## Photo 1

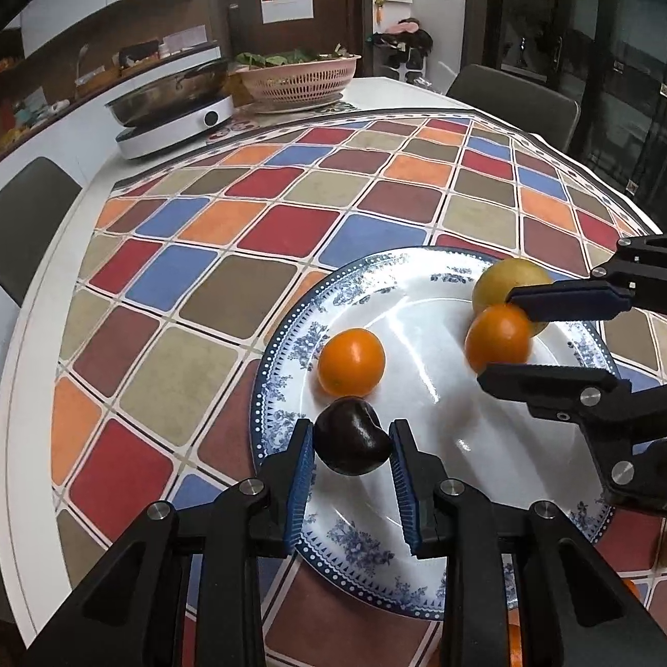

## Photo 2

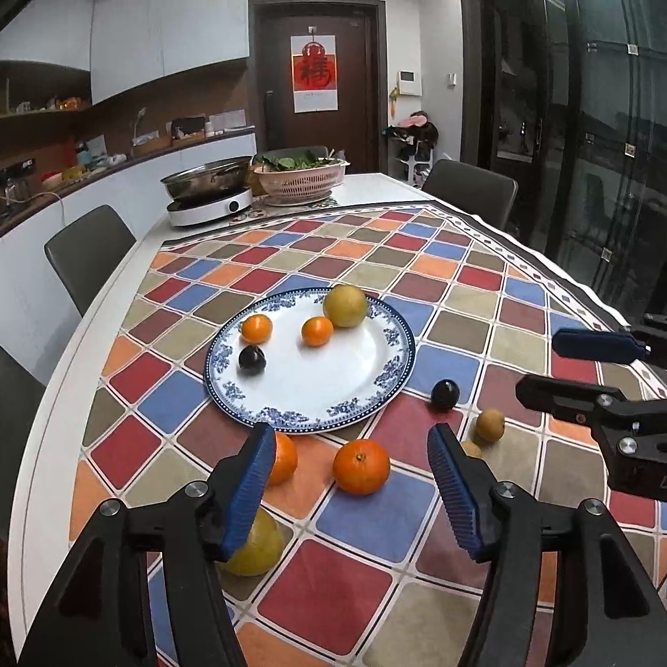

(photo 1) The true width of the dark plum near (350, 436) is 2.5 cm.
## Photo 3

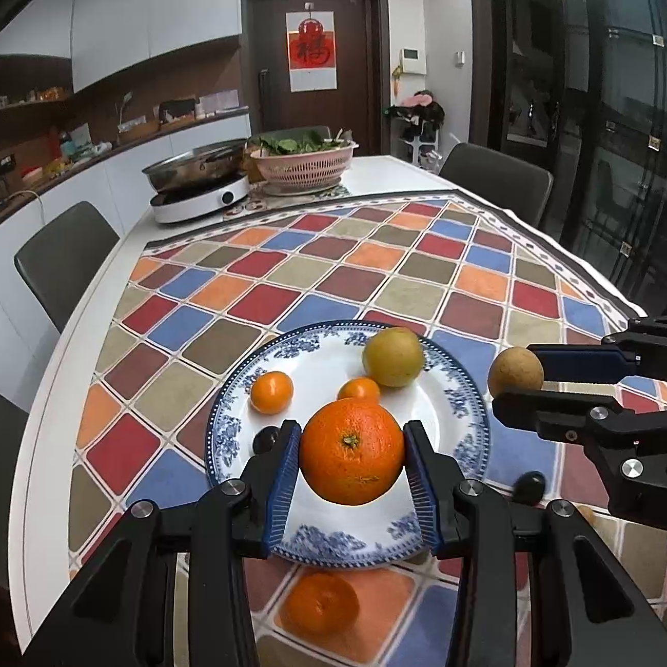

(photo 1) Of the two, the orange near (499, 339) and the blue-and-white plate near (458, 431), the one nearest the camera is the orange.
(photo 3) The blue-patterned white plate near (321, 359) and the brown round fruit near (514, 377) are 18.9 cm apart.
